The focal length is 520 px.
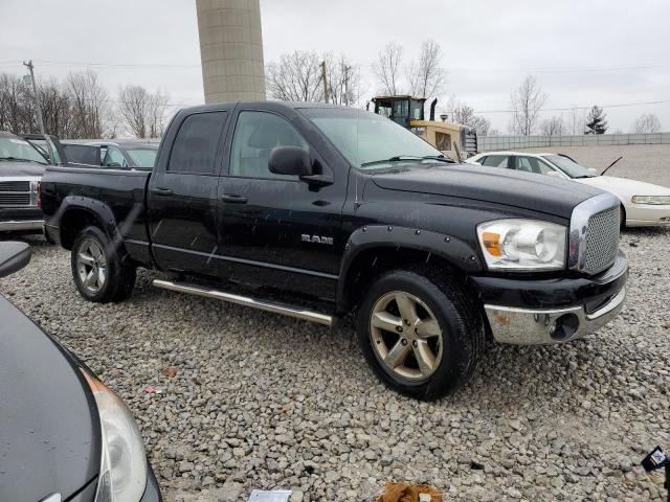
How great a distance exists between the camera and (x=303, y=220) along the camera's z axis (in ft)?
11.5

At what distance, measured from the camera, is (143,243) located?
15.1 feet

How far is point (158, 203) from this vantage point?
4387mm

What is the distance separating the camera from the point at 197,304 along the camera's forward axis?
509cm

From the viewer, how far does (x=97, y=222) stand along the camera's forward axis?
16.6 feet

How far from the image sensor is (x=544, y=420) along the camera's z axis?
9.92 ft

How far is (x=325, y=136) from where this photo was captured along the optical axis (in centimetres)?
357

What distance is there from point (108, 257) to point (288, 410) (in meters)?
2.65

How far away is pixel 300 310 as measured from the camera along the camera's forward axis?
3590 mm

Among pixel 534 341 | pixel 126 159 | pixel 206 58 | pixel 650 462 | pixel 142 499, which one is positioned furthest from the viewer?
pixel 206 58

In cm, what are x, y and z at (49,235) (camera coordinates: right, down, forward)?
(-297, -16, 541)

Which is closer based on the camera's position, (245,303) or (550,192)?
(550,192)

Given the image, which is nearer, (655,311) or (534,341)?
(534,341)

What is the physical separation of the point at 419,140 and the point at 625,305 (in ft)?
8.24

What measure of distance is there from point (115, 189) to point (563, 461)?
411 cm

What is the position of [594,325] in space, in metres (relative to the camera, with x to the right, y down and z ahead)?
(1.46, 0.42, 2.92)

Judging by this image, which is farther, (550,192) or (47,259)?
(47,259)

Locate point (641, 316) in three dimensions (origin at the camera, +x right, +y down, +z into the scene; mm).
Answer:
(2696, 576, 4582)

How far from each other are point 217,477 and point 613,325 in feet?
11.3

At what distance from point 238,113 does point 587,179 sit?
731 centimetres

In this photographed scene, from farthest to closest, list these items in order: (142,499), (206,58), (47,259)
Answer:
(206,58) → (47,259) → (142,499)

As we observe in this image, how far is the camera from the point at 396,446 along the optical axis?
282 cm

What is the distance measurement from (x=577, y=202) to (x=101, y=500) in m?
2.68
